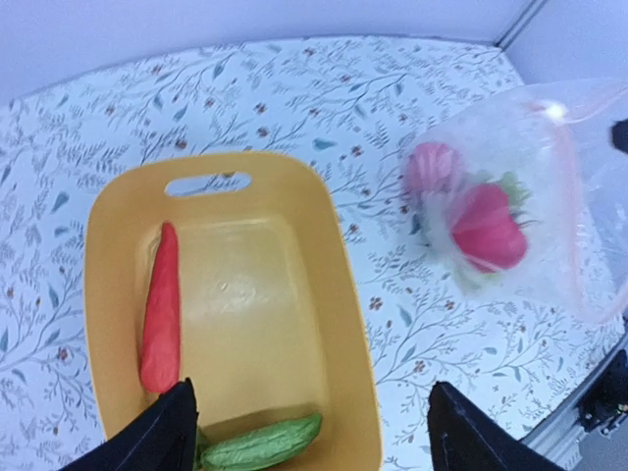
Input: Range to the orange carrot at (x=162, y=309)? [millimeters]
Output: Depth: 294 mm.
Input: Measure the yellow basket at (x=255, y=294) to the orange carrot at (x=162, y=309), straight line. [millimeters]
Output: ~101 mm
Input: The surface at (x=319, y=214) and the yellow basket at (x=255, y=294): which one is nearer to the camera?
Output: That would be the surface at (x=319, y=214).
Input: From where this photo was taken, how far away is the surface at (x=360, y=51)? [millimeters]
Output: Depth: 503 mm.
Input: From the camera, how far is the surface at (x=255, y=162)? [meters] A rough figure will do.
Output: I'd estimate 0.28 m.
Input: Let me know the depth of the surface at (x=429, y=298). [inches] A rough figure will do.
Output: It's 15 in away.
